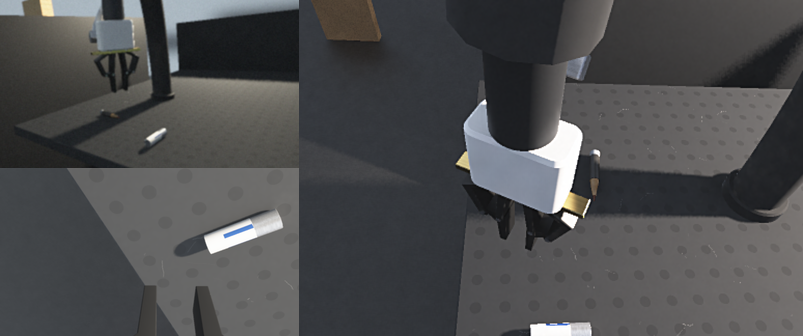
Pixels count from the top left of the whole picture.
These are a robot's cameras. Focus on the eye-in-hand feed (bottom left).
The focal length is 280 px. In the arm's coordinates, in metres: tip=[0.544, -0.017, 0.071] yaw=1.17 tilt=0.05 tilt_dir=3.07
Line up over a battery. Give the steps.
Battery: pixel (244, 231)
Going straight down, the gripper lands at: (170, 198)
Gap right in the picture ≈ 0.064 m
Gap up in the picture ≈ -0.023 m
Picture right, in the arm's axes = (cos(yaw), sin(yaw)) = (cos(1.17), sin(1.17)) = (0.390, 0.921)
Picture up, in the arm's axes = (-sin(yaw), cos(yaw)) = (-0.921, 0.390)
Move = gap right · picture right + gap up · picture up = 0.064 · (0.390, 0.921) + (-0.023) · (-0.921, 0.390) = (0.046, 0.050) m
New position = tip + move = (0.544, -0.017) + (0.046, 0.050) = (0.590, 0.033) m
Distance to move = √(0.046² + 0.050²) = 0.068 m
Lined up before the move (within 0.02 m)? 0.068 ≥ 0.02, so no
